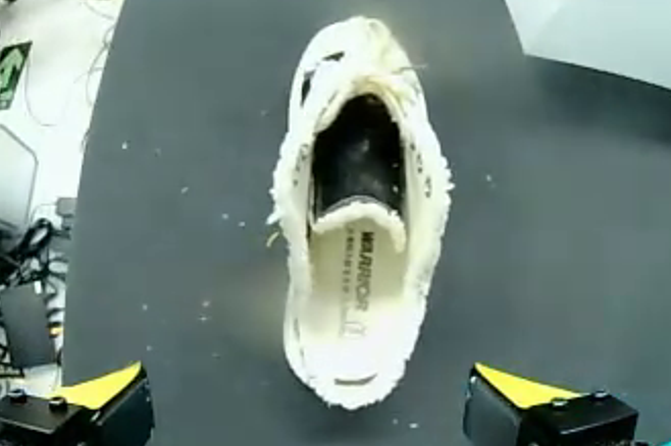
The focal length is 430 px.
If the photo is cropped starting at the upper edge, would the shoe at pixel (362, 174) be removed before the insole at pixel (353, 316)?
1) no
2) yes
2
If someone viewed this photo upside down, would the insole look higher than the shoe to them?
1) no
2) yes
2
